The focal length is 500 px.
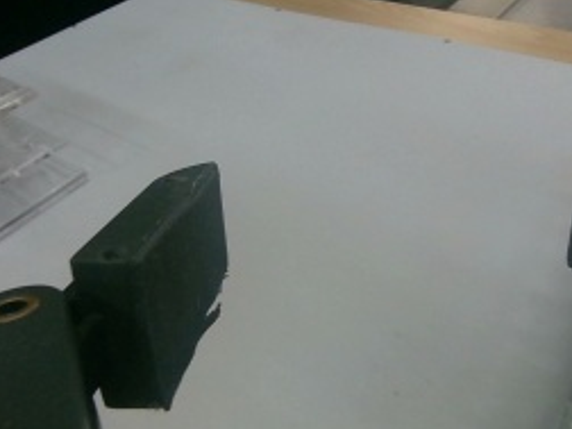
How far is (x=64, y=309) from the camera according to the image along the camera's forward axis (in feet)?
0.230

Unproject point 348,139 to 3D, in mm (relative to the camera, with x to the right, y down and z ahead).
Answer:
(45, -53, 345)

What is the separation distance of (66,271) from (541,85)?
0.346 metres

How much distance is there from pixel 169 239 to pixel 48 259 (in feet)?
0.868

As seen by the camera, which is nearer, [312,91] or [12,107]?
[12,107]

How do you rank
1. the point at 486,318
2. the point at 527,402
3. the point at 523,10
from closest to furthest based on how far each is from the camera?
the point at 527,402
the point at 486,318
the point at 523,10

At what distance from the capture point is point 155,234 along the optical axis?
0.077 meters

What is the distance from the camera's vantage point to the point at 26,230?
0.339m

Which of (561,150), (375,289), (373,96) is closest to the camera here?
(375,289)

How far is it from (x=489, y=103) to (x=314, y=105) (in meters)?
0.133

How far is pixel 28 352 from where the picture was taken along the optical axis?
6.3cm

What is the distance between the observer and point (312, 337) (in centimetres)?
23.8

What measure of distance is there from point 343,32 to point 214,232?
0.418 metres

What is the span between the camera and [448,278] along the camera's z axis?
24.5 cm

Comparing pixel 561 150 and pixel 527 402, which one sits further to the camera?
pixel 561 150

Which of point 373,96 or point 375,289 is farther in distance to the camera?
point 373,96

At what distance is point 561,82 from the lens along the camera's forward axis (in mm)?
346

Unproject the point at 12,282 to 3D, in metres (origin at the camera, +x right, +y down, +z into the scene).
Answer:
(-0.152, 0.038, 0.307)

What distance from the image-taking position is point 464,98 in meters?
0.355

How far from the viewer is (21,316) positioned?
7.0 centimetres

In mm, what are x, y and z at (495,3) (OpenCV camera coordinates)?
(914, -925, 2013)

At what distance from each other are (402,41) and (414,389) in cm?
32.8

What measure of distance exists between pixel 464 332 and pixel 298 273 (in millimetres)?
91
